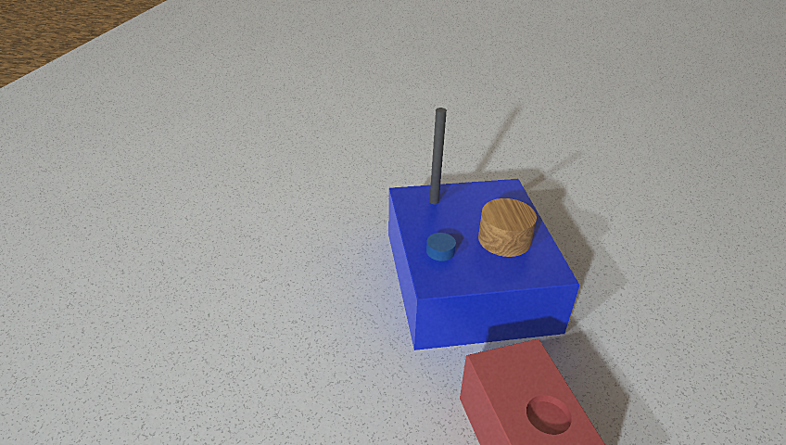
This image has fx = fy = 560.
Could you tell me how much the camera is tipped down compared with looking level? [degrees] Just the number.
38
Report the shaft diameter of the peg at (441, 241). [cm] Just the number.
1.5
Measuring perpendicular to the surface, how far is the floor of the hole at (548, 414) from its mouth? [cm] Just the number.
0.4
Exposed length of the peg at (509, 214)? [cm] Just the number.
1.7
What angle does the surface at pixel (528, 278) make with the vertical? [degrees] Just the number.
90
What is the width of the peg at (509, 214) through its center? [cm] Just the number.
2.8
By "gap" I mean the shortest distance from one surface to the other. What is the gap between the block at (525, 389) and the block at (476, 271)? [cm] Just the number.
2.6
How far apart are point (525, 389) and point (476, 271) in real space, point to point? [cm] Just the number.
6.7
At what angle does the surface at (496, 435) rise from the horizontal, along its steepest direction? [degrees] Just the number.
90
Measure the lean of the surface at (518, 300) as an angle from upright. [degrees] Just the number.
0
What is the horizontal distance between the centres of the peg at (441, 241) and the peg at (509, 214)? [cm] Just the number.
3.6
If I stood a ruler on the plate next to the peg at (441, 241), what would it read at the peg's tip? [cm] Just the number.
0.6
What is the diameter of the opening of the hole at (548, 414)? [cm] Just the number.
1.7
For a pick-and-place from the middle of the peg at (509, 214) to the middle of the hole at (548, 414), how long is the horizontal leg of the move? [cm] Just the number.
10.2
